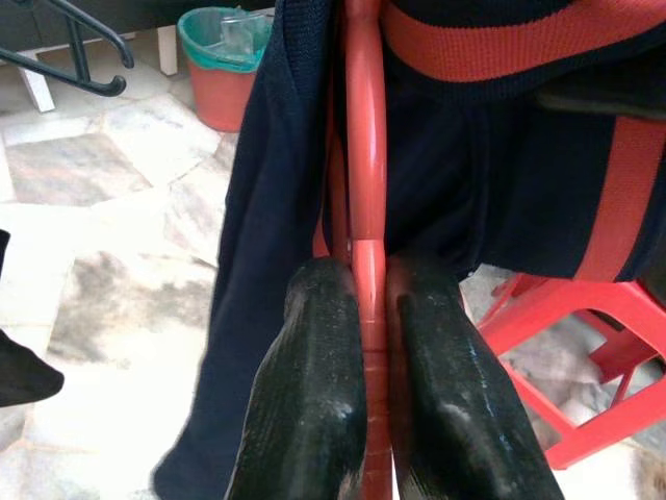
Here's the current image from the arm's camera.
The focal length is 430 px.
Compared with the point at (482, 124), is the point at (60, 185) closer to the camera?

No.

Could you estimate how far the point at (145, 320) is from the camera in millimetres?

865 millimetres.

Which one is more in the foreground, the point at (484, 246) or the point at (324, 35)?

The point at (324, 35).

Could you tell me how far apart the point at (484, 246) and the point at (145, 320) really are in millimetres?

877 millimetres.

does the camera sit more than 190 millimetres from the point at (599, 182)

No.

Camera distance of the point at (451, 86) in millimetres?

86 millimetres.

